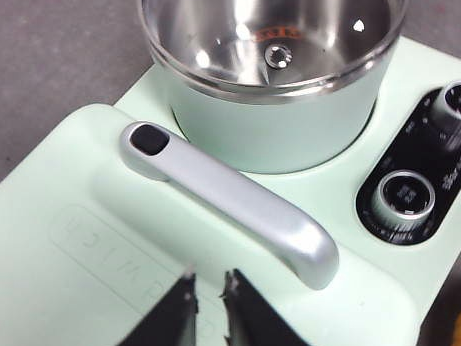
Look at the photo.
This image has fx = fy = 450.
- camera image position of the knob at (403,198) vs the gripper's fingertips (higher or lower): higher
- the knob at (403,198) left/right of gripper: right
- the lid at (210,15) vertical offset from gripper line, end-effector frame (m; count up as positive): 0.07
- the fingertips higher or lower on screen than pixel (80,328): higher
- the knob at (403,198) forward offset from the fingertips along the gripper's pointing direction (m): 0.15
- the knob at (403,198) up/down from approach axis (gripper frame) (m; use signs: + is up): -0.04
